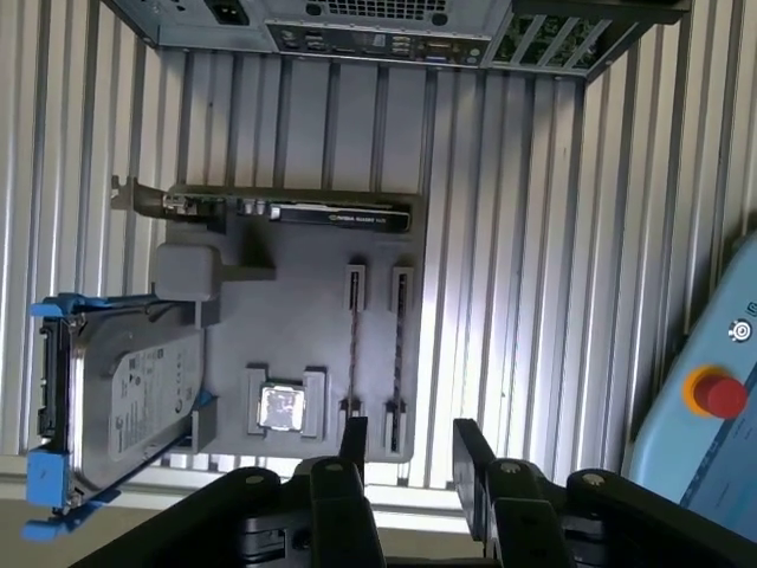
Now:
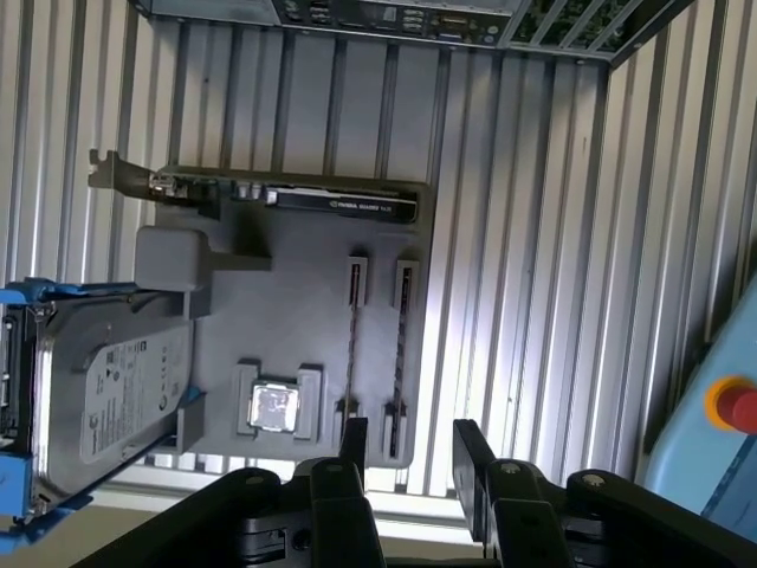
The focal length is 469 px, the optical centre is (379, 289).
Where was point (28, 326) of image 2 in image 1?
[63, 336]
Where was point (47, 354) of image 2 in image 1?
[80, 361]
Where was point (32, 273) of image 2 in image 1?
[53, 286]
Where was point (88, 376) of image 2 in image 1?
[113, 381]
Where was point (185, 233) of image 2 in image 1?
[199, 249]
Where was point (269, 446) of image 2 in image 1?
[277, 445]
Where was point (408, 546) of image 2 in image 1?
[412, 535]
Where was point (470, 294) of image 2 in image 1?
[462, 296]
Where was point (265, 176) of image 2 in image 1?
[268, 193]
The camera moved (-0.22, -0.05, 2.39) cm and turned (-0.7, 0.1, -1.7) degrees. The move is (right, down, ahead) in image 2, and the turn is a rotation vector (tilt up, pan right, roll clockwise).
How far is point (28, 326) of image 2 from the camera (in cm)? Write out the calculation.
Same point in image 1: (63, 336)
Lens distortion: small
With the camera's turn undone = (63, 336) rotated by (0.7, -0.1, 1.7) degrees = (61, 321)
Disparity in x = 61 - 28 = 33 px
Pixels from centre = 61 - 379 = -318 px
Depth = (focal length * move right - pixels from centre * move ahead) / disparity = (469 * (-0.22) - (-318) * 2.39) / 33 = (-103.18 - (-760.02)) / 33 = 656.84 / 33 = 19.9 cm
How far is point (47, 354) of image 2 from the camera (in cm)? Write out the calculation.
Same point in image 1: (80, 361)
Lens distortion: small
With the camera's turn undone = (80, 361) rotated by (0.7, -0.1, 1.7) degrees = (77, 346)
Disparity in x = 77 - 47 = 30 px
Pixels from centre = 77 - 379 = -302 px
Depth = (focal length * move right - pixels from centre * move ahead) / disparity = (469 * (-0.22) - (-302) * 2.39) / 30 = (-103.18 - (-721.78)) / 30 = 618.6 / 30 = 20.6 cm
